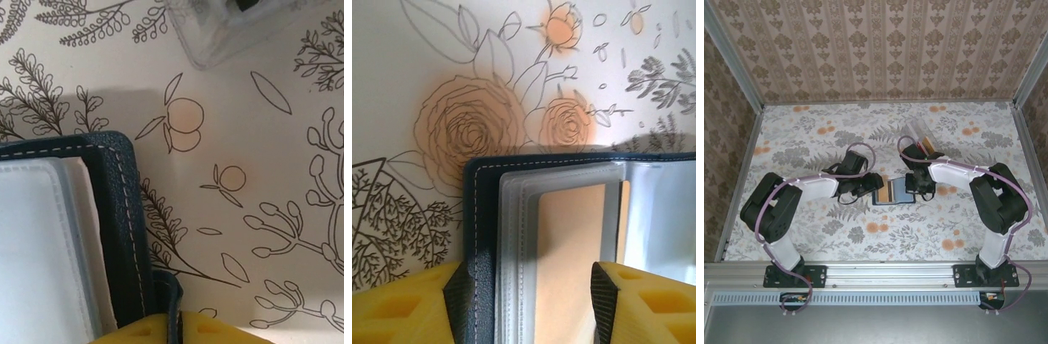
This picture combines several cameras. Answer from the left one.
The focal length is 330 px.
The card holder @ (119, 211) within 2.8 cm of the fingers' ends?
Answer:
No.
